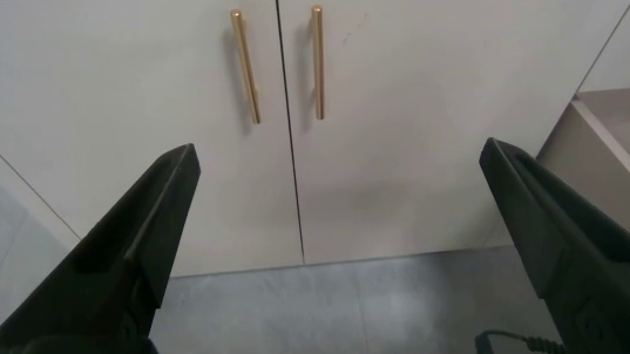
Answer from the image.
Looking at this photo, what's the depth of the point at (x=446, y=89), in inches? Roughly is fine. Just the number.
18
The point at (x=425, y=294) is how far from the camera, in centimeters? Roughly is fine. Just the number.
89
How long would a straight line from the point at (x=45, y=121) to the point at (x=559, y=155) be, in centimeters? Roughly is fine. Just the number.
71
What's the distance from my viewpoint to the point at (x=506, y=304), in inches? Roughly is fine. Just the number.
34
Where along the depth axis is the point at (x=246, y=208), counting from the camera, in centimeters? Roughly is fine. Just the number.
61
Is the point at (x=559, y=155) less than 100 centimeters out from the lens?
yes
